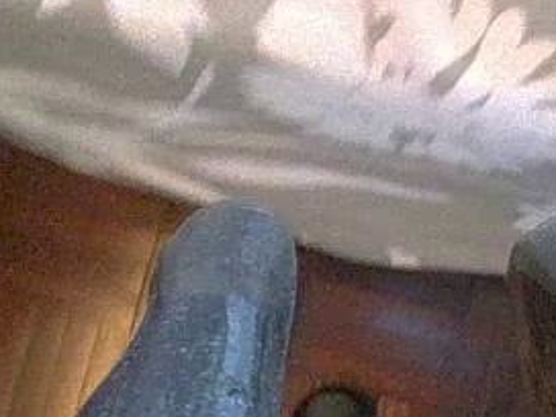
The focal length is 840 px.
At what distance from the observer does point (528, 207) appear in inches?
12.82

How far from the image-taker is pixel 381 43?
0.822 ft

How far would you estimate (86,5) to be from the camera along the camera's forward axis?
0.870 ft

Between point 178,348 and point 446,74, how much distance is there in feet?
0.649

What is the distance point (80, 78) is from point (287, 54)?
0.277 ft

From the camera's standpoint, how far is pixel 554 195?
30.0 cm

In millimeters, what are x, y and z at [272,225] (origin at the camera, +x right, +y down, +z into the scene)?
(-1, 2, 98)

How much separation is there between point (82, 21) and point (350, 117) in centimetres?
9.1

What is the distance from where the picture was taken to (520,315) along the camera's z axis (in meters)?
0.100

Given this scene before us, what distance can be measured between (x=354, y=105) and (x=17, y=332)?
0.480 m

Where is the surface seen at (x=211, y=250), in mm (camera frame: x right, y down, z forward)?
(-7, 4, 88)

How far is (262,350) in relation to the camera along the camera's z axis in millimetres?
73

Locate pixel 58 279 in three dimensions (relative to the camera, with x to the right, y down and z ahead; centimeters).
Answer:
(-17.5, 5.5, 67.0)

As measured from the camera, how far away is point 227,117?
301 mm

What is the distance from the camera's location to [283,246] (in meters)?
0.096

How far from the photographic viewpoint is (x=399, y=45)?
0.250m

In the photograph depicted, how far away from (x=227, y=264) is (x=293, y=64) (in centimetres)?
18.6

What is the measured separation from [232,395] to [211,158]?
281 millimetres
